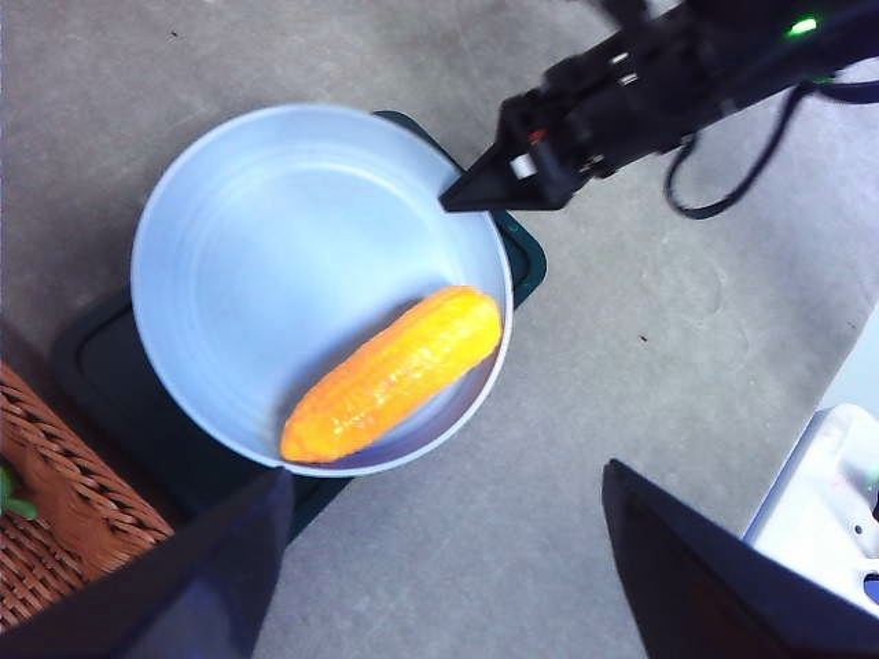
1. Keeping the camera still, which direction would the wicker basket at (x=92, y=525) have to move to be centred left-to-right in the image? Answer left or right.
Right.
2. For avoiding the black tray at (x=102, y=370), which lateral direction is correct for the gripper?
Right.
3. Should the wicker basket at (x=92, y=525) go down or up in the frame in order to reach the black tray at (x=102, y=370)?
Up.
